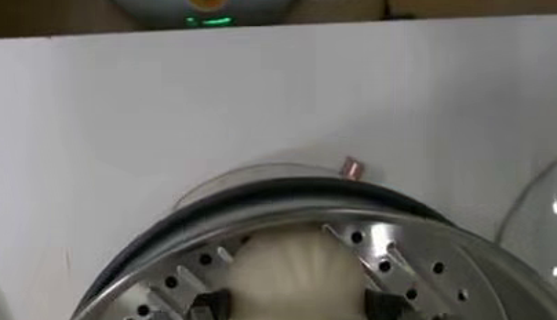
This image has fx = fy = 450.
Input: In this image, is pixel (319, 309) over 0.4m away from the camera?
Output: nope
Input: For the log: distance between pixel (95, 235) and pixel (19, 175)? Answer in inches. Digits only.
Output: 3.1
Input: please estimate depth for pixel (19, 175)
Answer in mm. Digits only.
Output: 374
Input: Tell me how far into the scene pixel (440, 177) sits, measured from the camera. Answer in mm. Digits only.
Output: 418
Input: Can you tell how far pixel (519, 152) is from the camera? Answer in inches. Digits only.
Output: 16.7
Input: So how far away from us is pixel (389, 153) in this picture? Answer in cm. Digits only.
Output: 41.1
